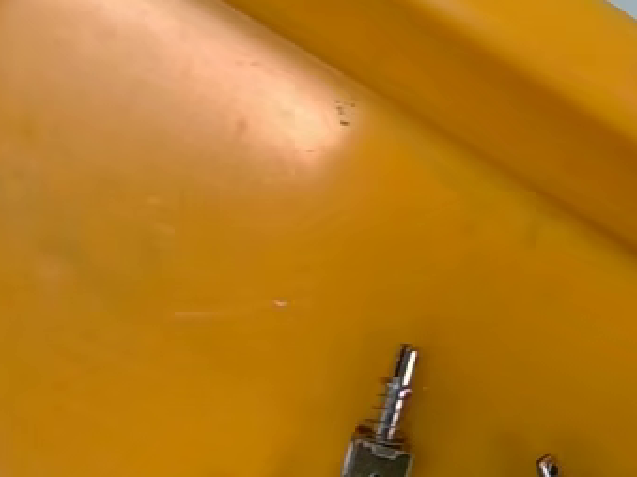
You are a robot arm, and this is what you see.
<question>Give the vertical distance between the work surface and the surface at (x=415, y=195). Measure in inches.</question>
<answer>0.0 inches.</answer>
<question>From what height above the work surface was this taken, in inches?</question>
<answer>7.0 inches.</answer>
